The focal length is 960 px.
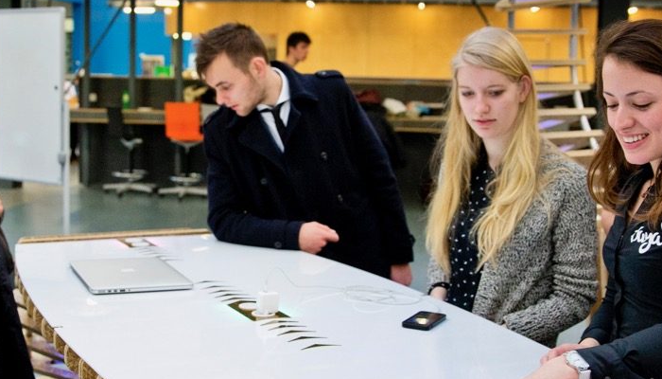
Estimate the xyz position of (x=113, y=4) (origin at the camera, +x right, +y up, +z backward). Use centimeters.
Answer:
(-393, 333, -1736)

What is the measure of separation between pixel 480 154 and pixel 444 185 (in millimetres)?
134

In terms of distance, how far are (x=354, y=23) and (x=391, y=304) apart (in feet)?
46.9

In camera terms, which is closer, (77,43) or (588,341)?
(588,341)

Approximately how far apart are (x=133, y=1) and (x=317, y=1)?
4.32m

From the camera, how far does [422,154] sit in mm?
12896

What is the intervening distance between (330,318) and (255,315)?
0.64ft

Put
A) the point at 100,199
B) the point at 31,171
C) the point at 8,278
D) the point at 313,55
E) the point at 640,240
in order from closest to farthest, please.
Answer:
the point at 640,240
the point at 8,278
the point at 31,171
the point at 100,199
the point at 313,55

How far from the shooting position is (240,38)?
3.29 meters

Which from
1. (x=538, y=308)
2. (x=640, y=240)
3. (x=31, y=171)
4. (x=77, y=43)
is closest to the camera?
(x=640, y=240)

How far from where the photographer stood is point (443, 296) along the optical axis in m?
2.81

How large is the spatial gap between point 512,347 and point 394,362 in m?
0.30

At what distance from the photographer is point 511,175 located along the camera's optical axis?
2.50m

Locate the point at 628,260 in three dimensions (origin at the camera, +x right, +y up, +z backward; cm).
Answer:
(55, -13, -180)

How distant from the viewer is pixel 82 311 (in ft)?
8.15

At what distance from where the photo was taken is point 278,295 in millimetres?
2535

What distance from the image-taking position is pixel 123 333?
226 centimetres

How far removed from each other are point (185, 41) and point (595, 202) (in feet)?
58.2

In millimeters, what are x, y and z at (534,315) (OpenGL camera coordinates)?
(513, -320, -2433)

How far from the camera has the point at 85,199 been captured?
11.8m

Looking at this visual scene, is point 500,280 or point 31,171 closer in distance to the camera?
point 500,280

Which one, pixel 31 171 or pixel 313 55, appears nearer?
pixel 31 171

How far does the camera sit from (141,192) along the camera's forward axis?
12.7 meters
